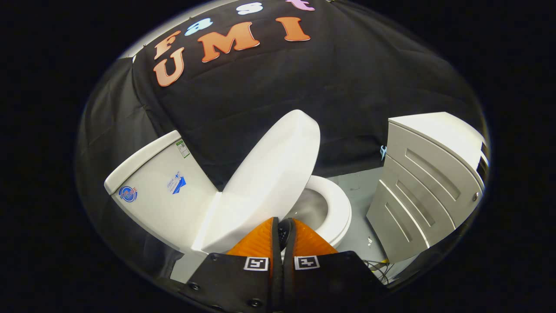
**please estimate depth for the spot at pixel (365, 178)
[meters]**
Its depth is about 0.722 meters.

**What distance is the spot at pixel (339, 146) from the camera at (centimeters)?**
Approximately 95.4 centimeters.

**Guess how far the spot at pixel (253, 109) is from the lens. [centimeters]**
The depth is 79.7 centimeters.

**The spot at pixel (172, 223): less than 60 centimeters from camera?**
yep

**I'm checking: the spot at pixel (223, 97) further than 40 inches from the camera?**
nope

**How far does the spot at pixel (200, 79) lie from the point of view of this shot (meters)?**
0.648 meters, roughly.

